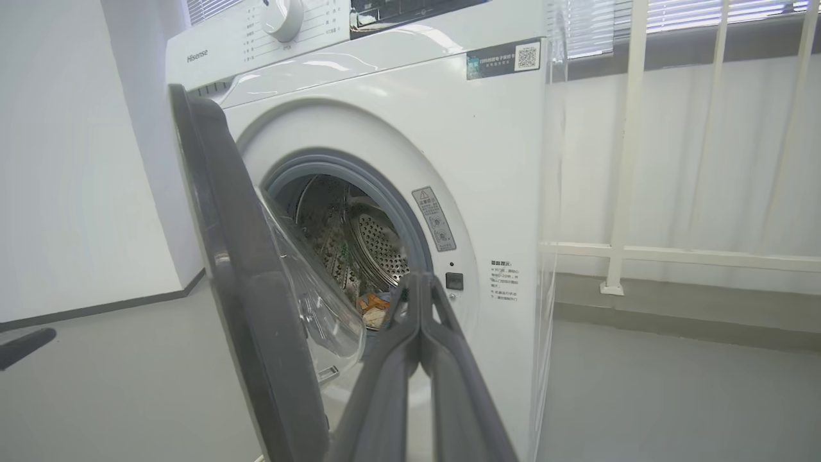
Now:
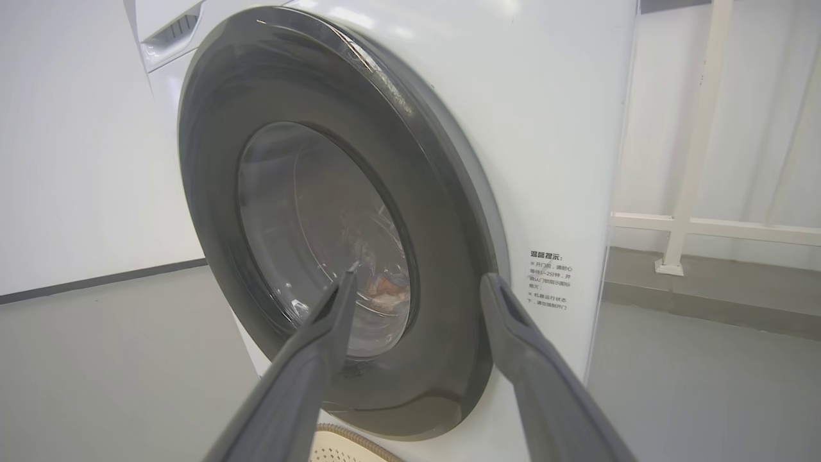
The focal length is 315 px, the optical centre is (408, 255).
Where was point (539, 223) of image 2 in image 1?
[495, 241]
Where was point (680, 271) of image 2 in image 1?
[620, 291]
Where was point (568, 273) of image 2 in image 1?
[516, 275]
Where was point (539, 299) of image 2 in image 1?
[498, 295]
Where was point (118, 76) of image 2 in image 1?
[100, 112]
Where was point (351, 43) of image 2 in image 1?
[369, 122]
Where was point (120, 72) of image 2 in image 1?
[103, 108]
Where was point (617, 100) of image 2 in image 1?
[537, 164]
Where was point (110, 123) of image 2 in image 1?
[88, 156]
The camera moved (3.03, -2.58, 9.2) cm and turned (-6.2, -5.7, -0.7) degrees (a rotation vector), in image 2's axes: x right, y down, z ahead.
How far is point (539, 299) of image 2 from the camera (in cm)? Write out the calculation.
Same point in image 1: (498, 295)
Lens distortion: small
Corrected for the turn = (498, 295) rotated by (6.2, 5.7, 0.7) degrees = (532, 263)
Shift in y = 263 - 299 = -36 px
Pixels from centre = 263 - 255 = 8 px
Depth = (focal length × move down - pixels from centre × move ahead) / shift = (315 × (-2.58) - 8 × 9.2) / (-36) = (-812.7 - 73.6) / (-36) = -886.3 / (-36) = 24.6 cm
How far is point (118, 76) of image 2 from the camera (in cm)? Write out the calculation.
Same point in image 1: (100, 112)
Lens distortion: too large to triangulate
Estimated depth ≈ 129.3 cm
